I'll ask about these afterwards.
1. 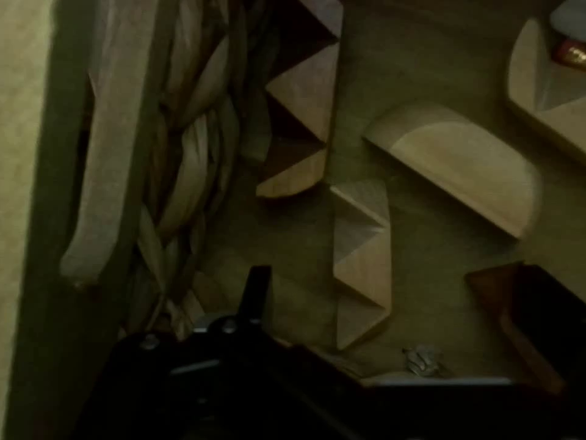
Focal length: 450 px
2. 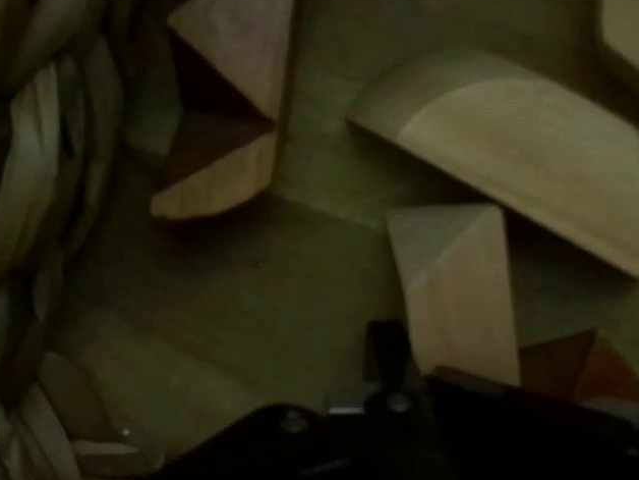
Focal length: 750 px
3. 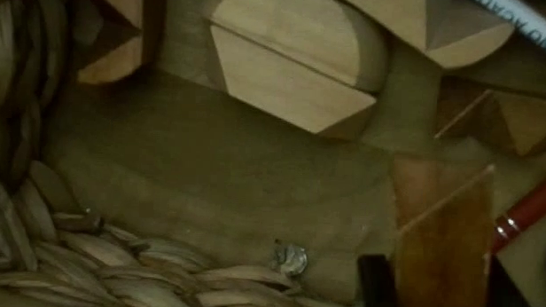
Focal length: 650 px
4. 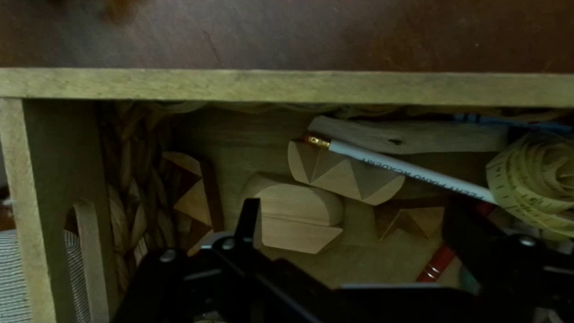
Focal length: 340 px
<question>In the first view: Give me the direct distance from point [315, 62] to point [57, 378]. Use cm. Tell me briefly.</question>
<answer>roughly 11.7 centimeters</answer>
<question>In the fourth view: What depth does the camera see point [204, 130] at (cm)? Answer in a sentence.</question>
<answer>That's 23.5 centimeters.</answer>
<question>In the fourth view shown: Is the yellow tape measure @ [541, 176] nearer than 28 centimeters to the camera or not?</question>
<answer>yes</answer>
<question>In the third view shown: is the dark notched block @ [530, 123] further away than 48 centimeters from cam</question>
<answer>no</answer>
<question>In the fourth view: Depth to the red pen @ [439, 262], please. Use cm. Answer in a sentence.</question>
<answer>Its depth is about 23.1 centimeters.</answer>
